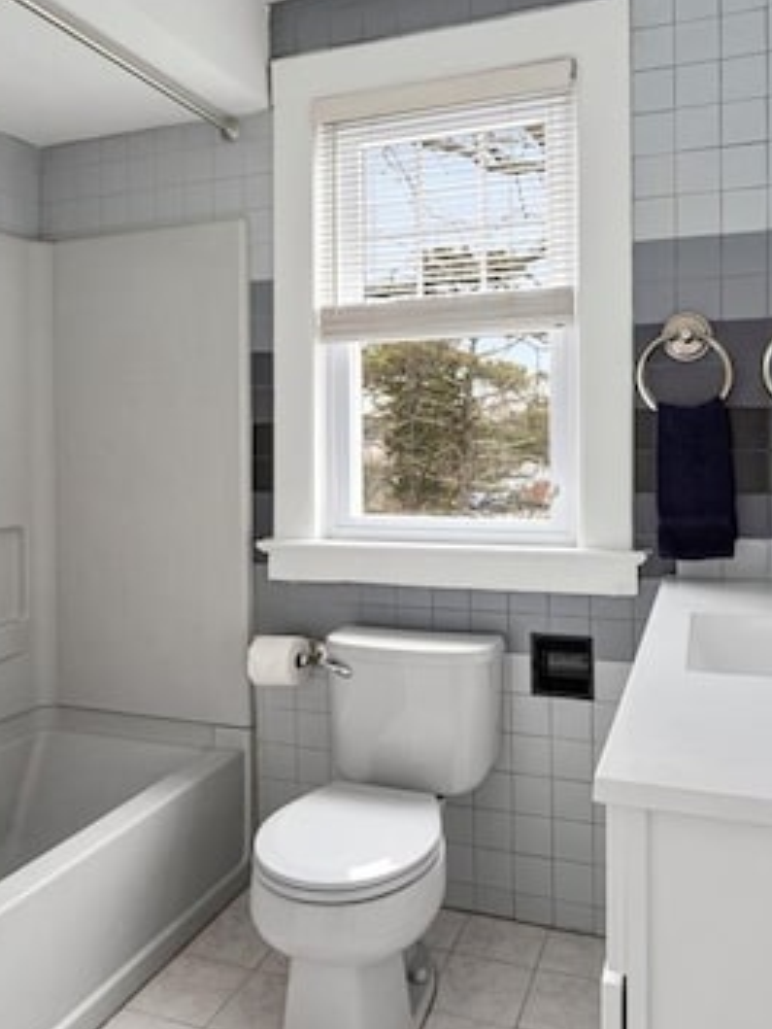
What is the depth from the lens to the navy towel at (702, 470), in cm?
187.7
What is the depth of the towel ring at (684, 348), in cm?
191.5
